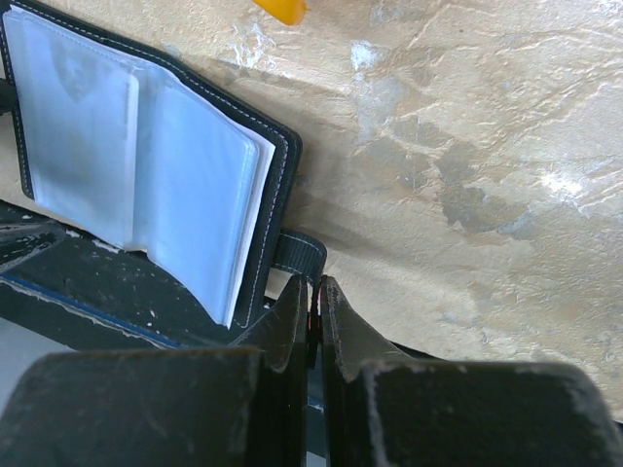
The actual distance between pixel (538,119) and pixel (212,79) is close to one hundred eighteen millimetres.
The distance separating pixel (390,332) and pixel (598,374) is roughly eighty-nine millimetres.
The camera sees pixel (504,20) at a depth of one hundred twelve millimetres.
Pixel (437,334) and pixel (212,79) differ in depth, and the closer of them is pixel (212,79).
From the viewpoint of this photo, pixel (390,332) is one hundred eighty-seven millimetres away.
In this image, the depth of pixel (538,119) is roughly one hundred twenty-two millimetres.
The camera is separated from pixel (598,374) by one hundred sixty-two millimetres.
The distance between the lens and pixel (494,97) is one hundred twenty-three millimetres.
